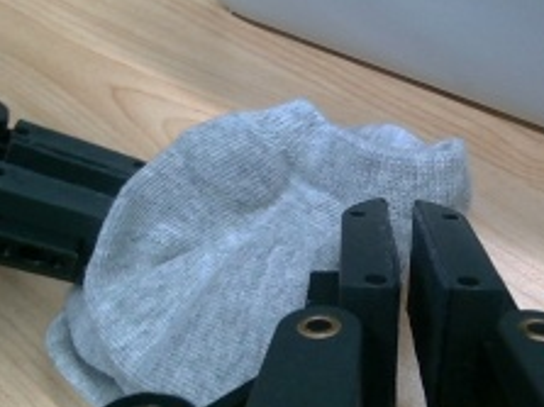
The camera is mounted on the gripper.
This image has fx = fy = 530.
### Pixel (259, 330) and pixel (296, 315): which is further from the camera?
Pixel (259, 330), I'd say.

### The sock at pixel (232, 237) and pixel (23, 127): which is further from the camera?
Pixel (23, 127), I'd say.

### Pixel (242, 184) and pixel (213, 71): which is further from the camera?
Pixel (213, 71), I'd say.

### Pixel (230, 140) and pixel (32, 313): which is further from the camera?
Pixel (32, 313), I'd say.

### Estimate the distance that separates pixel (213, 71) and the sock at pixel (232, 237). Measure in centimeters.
Estimated: 12 cm.

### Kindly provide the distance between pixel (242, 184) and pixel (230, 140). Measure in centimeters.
Just about 1 cm.

